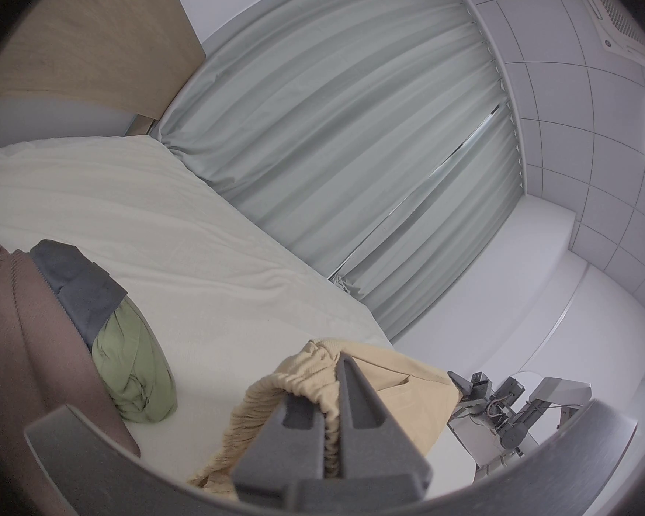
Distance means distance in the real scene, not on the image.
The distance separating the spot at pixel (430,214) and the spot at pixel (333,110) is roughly 3.4 ft.
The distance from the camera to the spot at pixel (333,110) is 2.9 ft.
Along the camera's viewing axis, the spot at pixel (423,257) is 5.3 ft out.
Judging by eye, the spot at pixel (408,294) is 5.7 ft from the camera.
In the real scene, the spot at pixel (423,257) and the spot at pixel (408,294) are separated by 1.3 ft, point to point.
